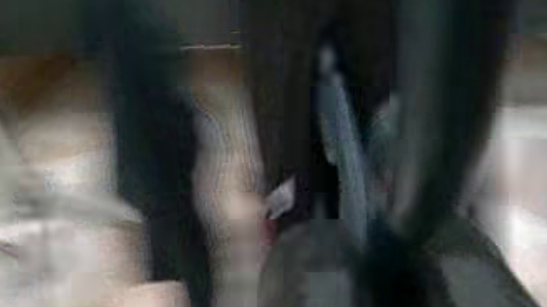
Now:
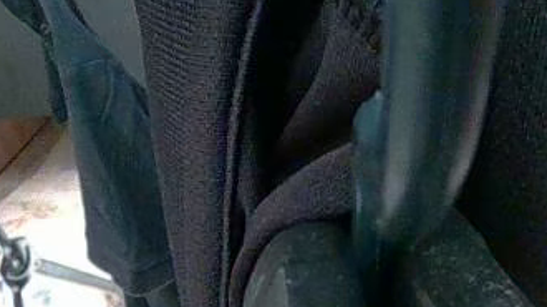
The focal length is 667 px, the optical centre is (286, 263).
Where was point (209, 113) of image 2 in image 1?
moved
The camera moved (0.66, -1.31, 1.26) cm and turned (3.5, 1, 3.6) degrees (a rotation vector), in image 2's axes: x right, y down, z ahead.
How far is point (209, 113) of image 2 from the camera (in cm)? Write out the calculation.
Same point in image 1: it moved, so can't triangulate
Estimated depth ≈ 9.4 cm
